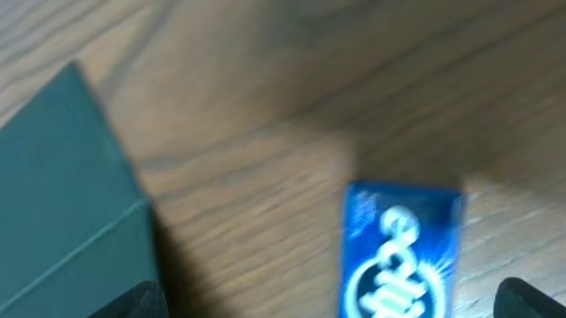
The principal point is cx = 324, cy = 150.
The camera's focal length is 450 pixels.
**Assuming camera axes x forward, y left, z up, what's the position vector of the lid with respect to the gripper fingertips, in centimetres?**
(13.2, 16.0, -1.5)

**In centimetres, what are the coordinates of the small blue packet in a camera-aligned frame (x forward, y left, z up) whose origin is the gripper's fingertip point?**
(4.8, -2.3, -1.0)

